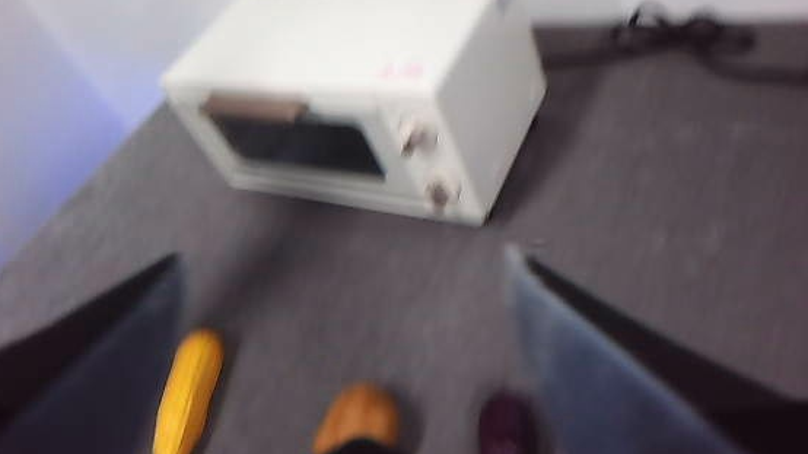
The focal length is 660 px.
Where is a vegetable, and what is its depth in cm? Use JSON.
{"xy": [188, 396], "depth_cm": 62.1}
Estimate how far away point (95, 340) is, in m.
0.092
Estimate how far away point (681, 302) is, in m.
0.545
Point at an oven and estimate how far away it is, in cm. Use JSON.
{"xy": [365, 85], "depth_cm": 58.0}
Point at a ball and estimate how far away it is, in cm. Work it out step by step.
Location: (356, 419)
Edges: (319, 424), (398, 410)
Span in the image = √((398 − 319)² + (424 − 410)²) = 80 px
Real span ≈ 6.5 cm
Distance from the camera = focal length × real span / span in the image = 660 × 6.5 / 80 = 53.6 cm
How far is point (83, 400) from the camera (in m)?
0.089
